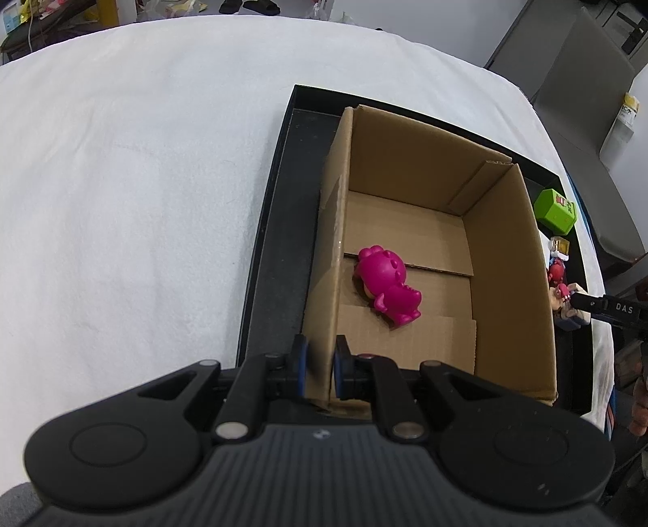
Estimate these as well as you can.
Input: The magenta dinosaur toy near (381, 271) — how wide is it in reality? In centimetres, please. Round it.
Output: 3 cm
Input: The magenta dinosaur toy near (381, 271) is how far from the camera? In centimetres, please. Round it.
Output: 20 cm
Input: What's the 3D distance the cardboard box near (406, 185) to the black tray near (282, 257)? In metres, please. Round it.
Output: 0.12 m
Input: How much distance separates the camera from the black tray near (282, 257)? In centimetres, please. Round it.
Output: 24 cm
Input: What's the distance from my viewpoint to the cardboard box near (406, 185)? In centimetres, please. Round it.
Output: 25 cm
